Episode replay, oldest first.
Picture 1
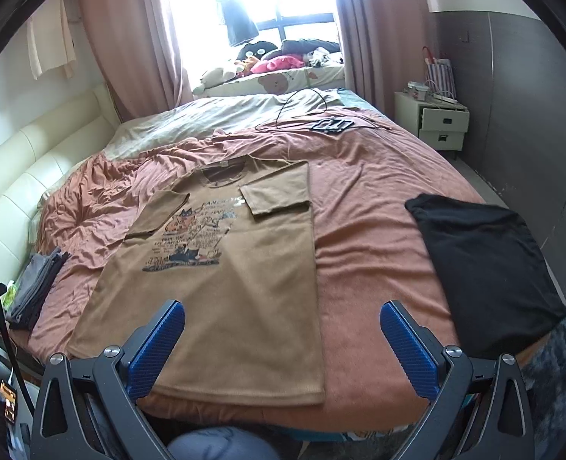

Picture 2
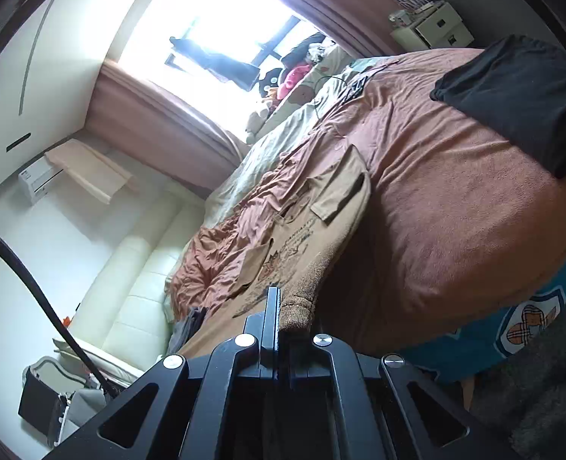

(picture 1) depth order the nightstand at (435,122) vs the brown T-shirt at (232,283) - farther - The nightstand.
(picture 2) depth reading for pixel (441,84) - 26.1 centimetres.
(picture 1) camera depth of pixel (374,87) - 145.4 centimetres.
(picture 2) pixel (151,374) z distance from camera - 5.9 centimetres.
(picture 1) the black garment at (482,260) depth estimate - 30.1 centimetres.
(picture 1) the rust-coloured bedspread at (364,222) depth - 44.4 centimetres.
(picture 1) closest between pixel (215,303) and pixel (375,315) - Pixel (375,315).
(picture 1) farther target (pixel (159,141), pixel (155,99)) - Pixel (155,99).
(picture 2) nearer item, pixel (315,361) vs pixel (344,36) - Pixel (315,361).
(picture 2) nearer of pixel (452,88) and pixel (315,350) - Pixel (315,350).
